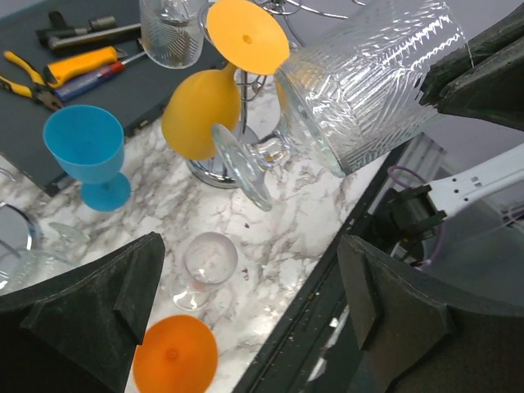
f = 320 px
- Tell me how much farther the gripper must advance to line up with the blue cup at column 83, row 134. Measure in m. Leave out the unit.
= 0.256
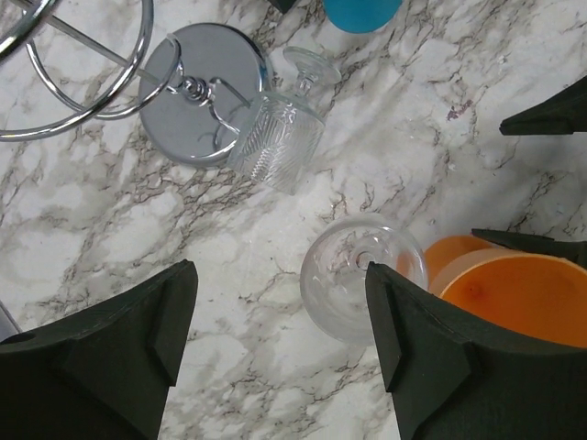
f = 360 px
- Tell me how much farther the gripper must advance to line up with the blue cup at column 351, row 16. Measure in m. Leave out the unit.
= 0.288
